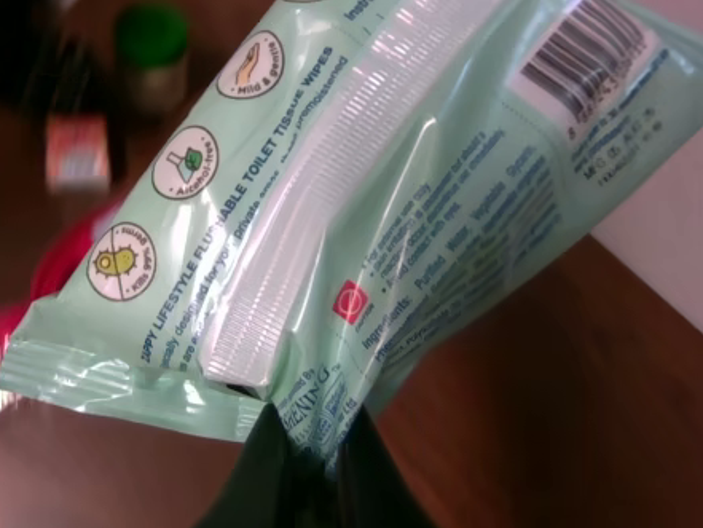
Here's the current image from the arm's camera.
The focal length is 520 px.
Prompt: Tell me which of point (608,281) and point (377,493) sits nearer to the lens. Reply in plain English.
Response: Point (377,493).

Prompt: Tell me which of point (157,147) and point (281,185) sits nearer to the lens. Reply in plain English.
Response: Point (281,185).

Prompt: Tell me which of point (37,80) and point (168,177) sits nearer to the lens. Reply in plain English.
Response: Point (168,177).

